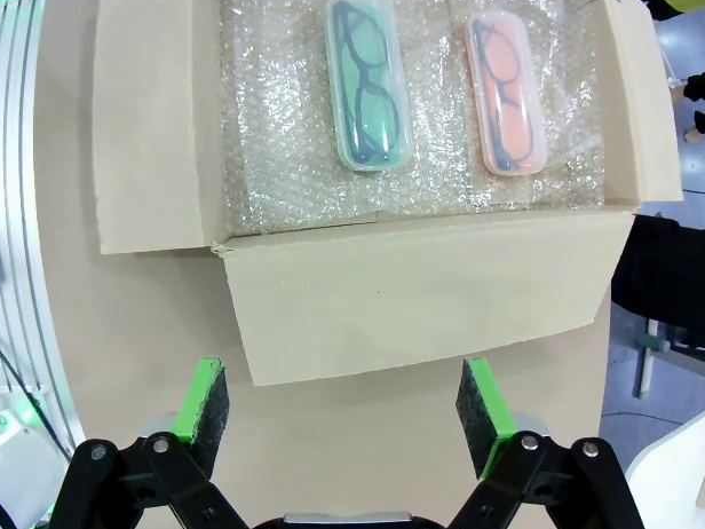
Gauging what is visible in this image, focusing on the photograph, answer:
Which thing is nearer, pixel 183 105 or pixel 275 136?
pixel 183 105

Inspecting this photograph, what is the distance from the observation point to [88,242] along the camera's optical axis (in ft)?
1.043

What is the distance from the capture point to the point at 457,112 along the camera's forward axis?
354 mm

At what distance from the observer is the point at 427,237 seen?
0.271 metres

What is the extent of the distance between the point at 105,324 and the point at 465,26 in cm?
43.4

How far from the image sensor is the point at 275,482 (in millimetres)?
373

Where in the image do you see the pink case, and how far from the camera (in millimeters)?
[506, 93], 339 millimeters

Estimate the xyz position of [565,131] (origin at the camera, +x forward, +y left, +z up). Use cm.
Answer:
(35.4, -20.9, 13.1)

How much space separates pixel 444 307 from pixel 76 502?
10.87 inches

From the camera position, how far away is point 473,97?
0.355 metres

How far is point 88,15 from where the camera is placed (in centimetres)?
29.1

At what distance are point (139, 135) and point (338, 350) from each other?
213 millimetres

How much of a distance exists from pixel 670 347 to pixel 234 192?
1944mm

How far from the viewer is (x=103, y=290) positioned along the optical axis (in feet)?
1.066

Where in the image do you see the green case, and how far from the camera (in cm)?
(369, 78), 31.4 cm

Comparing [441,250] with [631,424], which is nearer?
[441,250]

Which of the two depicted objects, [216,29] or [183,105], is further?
[216,29]

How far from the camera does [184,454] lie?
83mm

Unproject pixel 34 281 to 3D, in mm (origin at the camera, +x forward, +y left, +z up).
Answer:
(439, 425, -20)
